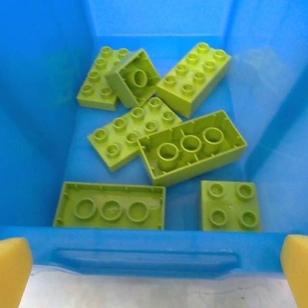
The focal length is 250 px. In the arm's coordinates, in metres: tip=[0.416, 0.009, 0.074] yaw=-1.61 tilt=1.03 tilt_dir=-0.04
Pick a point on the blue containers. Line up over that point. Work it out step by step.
Blue containers: pixel (142, 247)
Spot straight below the gripper: (155, 253)
Error right in the image ≈ -0.005 m
Error up in the image ≈ 0.003 m
Image right, in the arm's axes = (cos(yaw), sin(yaw)) = (cos(-1.61), sin(-1.61)) = (-0.039, -0.999)
Image up, in the arm's axes = (-sin(yaw), cos(yaw)) = (0.999, -0.039)
Move = error right × image right + error up × image up = -0.005 × (-0.039, -0.999) + 0.003 × (0.999, -0.039) = (0.003, 0.005) m
Goal = tip + move = (0.416, 0.009) + (0.003, 0.005) = (0.419, 0.014) m
Length of the move = √(0.003² + 0.005²) = 0.006 m
Lined up before moving (within 0.02 m)? 0.006 < 0.02, so yes
